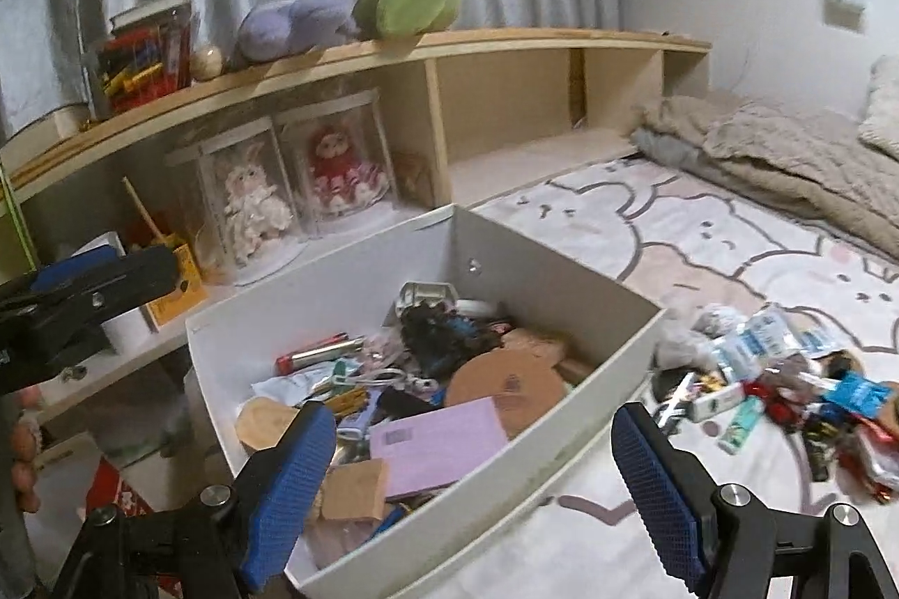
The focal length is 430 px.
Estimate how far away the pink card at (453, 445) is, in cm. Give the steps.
Real size ≈ 8.4 cm
Edges: (385, 463), (505, 433)
Size in the image = √((505 - 385)² + (463 - 433)²) = 124 px
Depth = focal length × real size / size in the image = 430 × 8.4 / 124 = 29.1 cm
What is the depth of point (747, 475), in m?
0.294
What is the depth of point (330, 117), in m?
0.625
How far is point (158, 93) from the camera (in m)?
0.344
